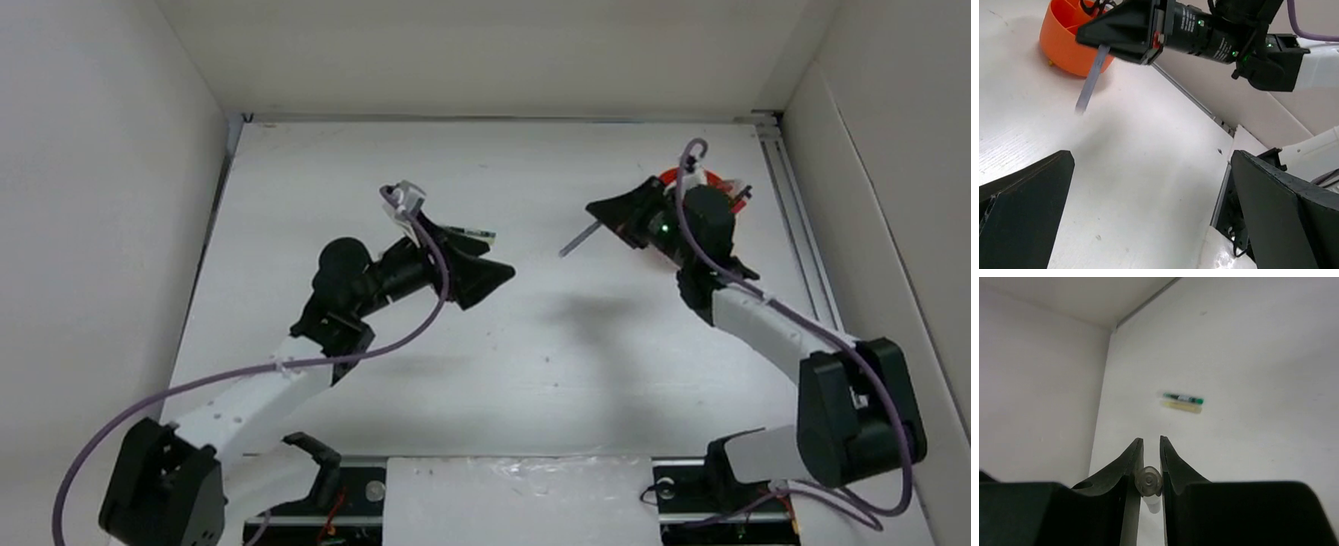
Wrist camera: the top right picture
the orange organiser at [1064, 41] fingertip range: 39.3cm
